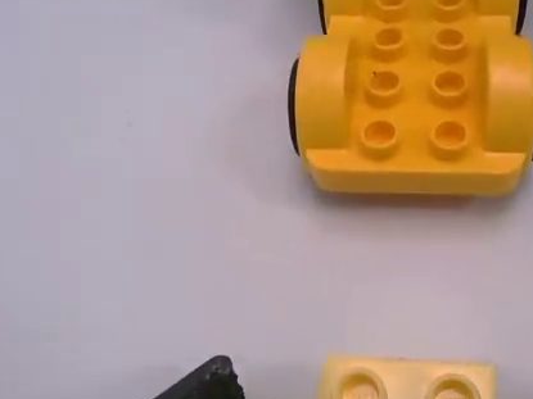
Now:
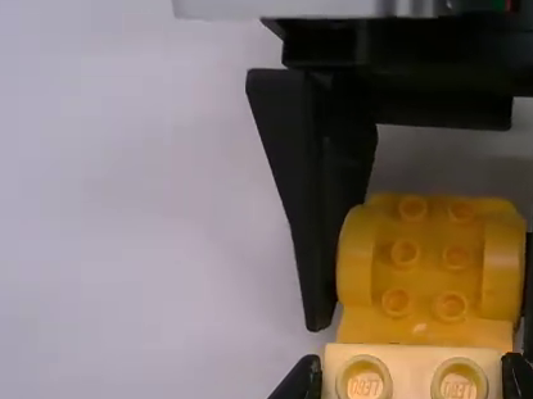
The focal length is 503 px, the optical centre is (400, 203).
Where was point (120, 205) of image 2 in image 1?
out of view
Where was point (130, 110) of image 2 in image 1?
out of view
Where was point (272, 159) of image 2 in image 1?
moved
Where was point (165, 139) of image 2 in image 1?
out of view
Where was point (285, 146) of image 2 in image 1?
moved
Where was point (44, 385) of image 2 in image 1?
out of view
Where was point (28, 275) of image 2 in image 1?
out of view
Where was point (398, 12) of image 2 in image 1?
moved
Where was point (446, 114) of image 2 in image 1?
out of view
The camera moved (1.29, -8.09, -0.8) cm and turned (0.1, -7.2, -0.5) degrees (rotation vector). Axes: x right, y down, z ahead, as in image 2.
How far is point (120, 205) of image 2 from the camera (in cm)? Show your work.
Same point in image 1: out of view, so can't triangulate
Depth by eye ≈ 20.7 cm
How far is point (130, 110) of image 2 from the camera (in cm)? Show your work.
Same point in image 1: out of view, so can't triangulate
Depth by eye ≈ 23.6 cm
